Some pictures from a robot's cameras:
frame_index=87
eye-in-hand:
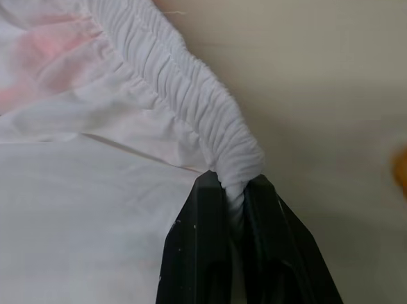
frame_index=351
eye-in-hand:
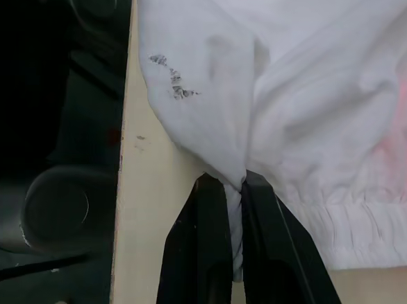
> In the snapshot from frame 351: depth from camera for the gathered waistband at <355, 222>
Its depth is about 4.0in.
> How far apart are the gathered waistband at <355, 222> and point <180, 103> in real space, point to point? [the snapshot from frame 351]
That's roughly 3.0in.
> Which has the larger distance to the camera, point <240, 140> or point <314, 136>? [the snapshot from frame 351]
The more distant is point <314, 136>.
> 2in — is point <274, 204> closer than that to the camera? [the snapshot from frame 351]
no
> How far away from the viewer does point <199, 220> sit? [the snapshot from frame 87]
Close to 2.6in.
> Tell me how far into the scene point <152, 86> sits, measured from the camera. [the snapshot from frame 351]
I'd say 3.3in.
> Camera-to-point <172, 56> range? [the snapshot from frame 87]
I'd say 3.7in.
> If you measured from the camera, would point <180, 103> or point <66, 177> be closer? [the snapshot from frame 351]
Point <180, 103> sits closer.
